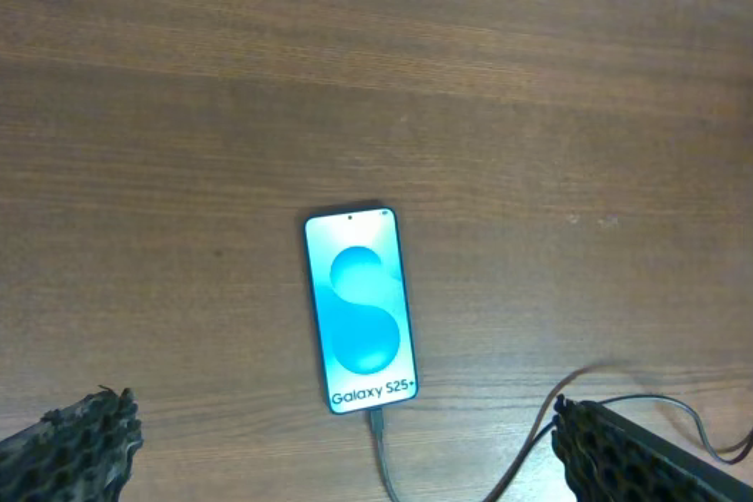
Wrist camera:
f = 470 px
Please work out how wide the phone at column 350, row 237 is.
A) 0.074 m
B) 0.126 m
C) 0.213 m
A
